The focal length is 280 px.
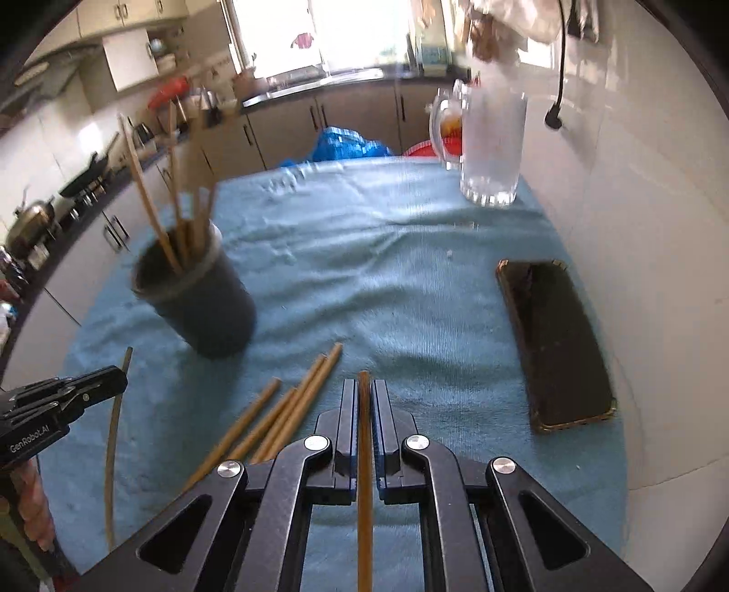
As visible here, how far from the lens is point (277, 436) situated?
180 mm

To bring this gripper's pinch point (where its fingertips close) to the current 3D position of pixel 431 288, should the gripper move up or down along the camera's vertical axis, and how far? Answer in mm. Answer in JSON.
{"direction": "up", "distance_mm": 60}

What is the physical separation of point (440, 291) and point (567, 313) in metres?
0.121

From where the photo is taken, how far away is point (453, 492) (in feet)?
0.177

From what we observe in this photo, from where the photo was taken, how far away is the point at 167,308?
0.167 metres

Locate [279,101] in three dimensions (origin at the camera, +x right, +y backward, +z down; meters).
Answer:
(-0.385, -1.014, -1.027)

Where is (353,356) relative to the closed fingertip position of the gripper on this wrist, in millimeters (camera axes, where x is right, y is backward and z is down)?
(-6, -85, -4)

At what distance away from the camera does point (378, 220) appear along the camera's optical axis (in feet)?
1.029

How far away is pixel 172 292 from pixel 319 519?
7.00 inches

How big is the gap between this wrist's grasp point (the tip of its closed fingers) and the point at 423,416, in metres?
0.073

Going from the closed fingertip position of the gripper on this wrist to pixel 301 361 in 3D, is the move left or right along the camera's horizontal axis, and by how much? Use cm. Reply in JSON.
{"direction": "left", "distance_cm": 4.7}

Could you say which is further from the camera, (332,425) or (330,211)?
(330,211)

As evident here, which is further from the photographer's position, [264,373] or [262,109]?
[262,109]

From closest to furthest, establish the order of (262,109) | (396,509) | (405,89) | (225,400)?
(396,509), (225,400), (405,89), (262,109)

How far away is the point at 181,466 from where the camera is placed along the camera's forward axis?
0.169 meters

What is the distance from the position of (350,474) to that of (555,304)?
0.227 metres

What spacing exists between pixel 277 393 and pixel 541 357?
206mm

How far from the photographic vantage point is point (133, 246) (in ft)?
1.358

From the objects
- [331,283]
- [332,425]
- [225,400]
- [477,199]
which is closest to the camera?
[332,425]

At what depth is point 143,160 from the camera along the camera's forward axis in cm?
89.8

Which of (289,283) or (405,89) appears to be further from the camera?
(405,89)

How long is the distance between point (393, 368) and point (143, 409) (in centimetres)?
24.4

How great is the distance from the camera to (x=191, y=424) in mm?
193

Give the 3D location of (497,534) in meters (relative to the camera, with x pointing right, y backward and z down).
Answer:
(0.032, -0.044, 0.051)

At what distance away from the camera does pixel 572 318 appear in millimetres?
190

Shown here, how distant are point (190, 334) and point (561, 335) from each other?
30.3 cm

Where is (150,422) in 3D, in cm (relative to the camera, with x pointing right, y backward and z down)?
(-19.7, -19.5, 10.1)
